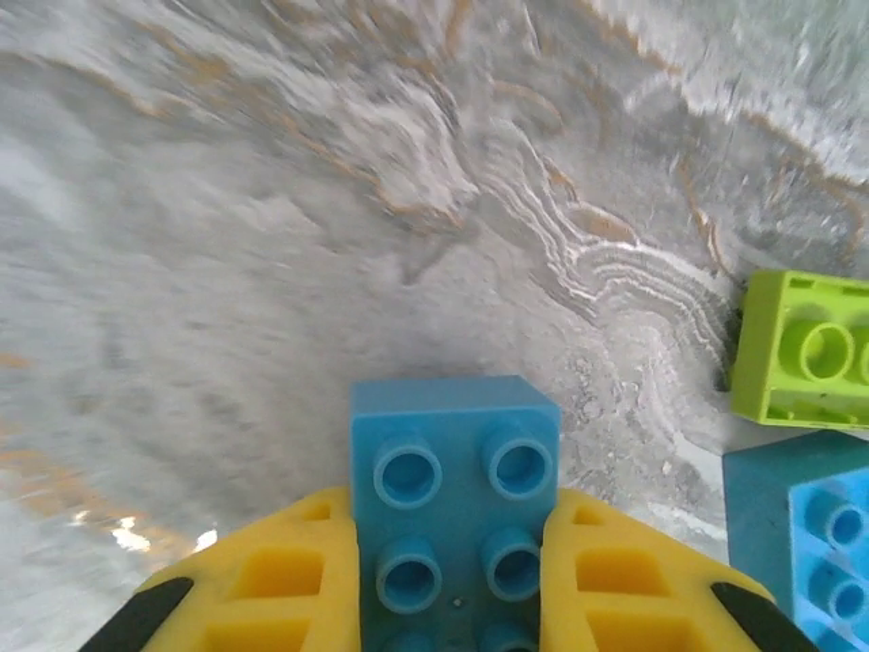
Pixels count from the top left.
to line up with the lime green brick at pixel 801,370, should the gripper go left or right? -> right
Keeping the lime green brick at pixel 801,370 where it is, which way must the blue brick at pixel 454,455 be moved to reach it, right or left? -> right
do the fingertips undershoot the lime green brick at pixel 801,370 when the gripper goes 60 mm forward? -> no
